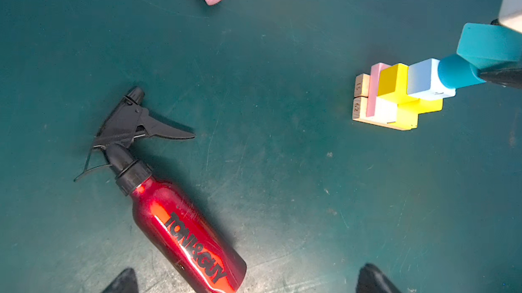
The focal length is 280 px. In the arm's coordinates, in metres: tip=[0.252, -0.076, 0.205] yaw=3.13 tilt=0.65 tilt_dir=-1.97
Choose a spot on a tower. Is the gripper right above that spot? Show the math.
Tower: pixel (394, 97)
Going straight down, the gripper lands at: (193, 206)
Error right in the image ~ 0.211 m
Error up in the image ~ 0.098 m
Image right, in the arm's axes = (cos(yaw), sin(yaw)) = (cos(3.13), sin(3.13)) = (-1.000, 0.012)
Image up, in the arm's axes = (-sin(yaw), cos(yaw)) = (-0.012, -1.000)
Move = error right * image right + error up * image up = 0.211 * (-1.000, 0.012) + 0.098 * (-0.012, -1.000) = (-0.212, -0.095) m
Goal = tip + move = (0.252, -0.076) + (-0.212, -0.095) = (0.040, -0.171) m
Length of the move = sqrt((-0.212)**2 + (-0.095)**2) = 0.232 m
Lined up (within 0.02 m)? 0.232 >= 0.02, so no
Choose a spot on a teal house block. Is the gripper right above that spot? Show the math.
Teal house block: pixel (489, 43)
Going straight down, the gripper lands at: (193, 206)
Error right in the image ~ 0.206 m
Error up in the image ~ 0.118 m
Image right, in the arm's axes = (cos(yaw), sin(yaw)) = (cos(3.13), sin(3.13)) = (-1.000, 0.012)
Image up, in the arm's axes = (-sin(yaw), cos(yaw)) = (-0.012, -1.000)
Move = error right * image right + error up * image up = 0.206 * (-1.000, 0.012) + 0.118 * (-0.012, -1.000) = (-0.207, -0.116) m
Goal = tip + move = (0.252, -0.076) + (-0.207, -0.116) = (0.045, -0.192) m
Length of the move = sqrt((-0.207)**2 + (-0.116)**2) = 0.237 m
Lined up (within 0.02 m)? 0.237 >= 0.02, so no
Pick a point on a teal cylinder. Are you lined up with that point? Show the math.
Teal cylinder: pixel (457, 73)
Going straight down, the gripper lands at: (193, 206)
Error right in the image ~ 0.218 m
Error up in the image ~ 0.107 m
Image right, in the arm's axes = (cos(yaw), sin(yaw)) = (cos(3.13), sin(3.13)) = (-1.000, 0.012)
Image up, in the arm's axes = (-sin(yaw), cos(yaw)) = (-0.012, -1.000)
Move = error right * image right + error up * image up = 0.218 * (-1.000, 0.012) + 0.107 * (-0.012, -1.000) = (-0.219, -0.104) m
Goal = tip + move = (0.252, -0.076) + (-0.219, -0.104) = (0.033, -0.180) m
Length of the move = sqrt((-0.219)**2 + (-0.104)**2) = 0.242 m
Lined up (within 0.02 m)? 0.242 >= 0.02, so no
